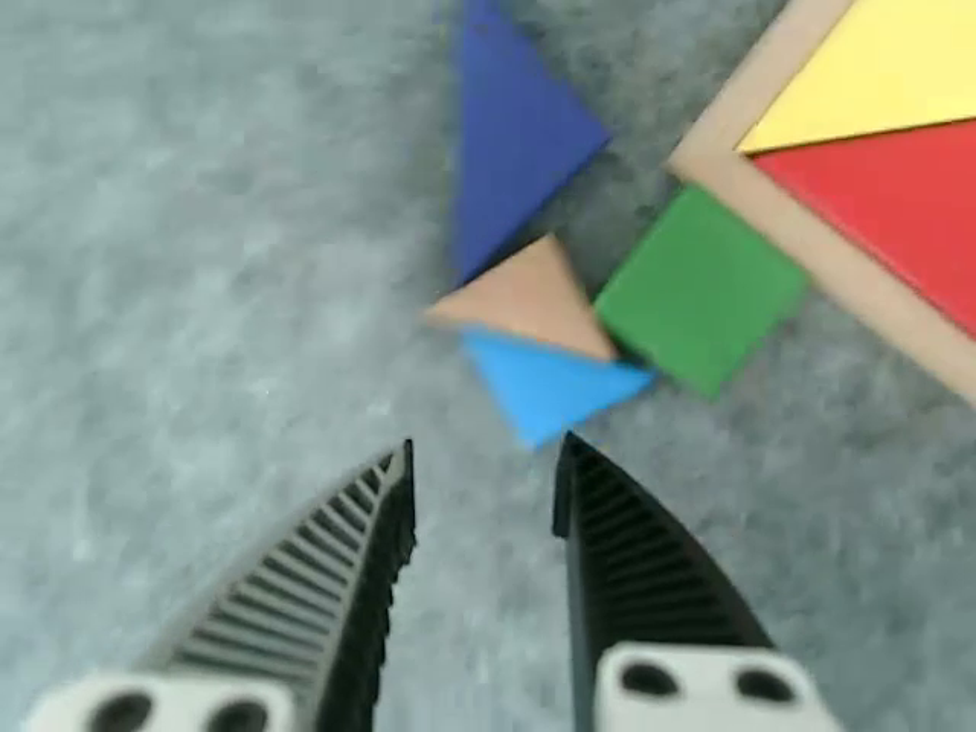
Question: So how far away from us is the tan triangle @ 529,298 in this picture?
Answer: Roughly 158 mm.

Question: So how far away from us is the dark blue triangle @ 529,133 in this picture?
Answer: Roughly 149 mm.

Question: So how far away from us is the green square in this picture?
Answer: Roughly 153 mm.

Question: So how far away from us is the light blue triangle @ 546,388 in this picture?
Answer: Roughly 163 mm.

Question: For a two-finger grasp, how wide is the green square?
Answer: Looks like 34 mm.

